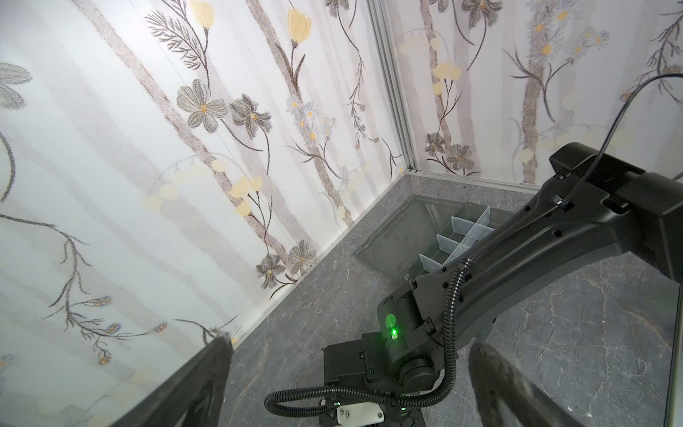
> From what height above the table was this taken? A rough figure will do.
The camera is at 51 centimetres.
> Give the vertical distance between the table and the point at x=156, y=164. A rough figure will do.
Its height is 43 centimetres.
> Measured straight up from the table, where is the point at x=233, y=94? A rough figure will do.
It's 47 centimetres up.
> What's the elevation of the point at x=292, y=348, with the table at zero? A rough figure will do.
Its height is 0 centimetres.
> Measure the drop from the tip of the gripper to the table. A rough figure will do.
The drop is 42 centimetres.
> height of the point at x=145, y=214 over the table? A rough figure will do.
Its height is 36 centimetres.
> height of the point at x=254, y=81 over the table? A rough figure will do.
It's 47 centimetres up.
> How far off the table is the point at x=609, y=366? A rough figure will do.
It's 0 centimetres up.
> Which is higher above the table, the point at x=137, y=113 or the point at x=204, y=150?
The point at x=137, y=113 is higher.
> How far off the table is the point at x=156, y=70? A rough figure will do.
Its height is 56 centimetres.
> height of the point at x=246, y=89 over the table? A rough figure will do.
Its height is 47 centimetres.
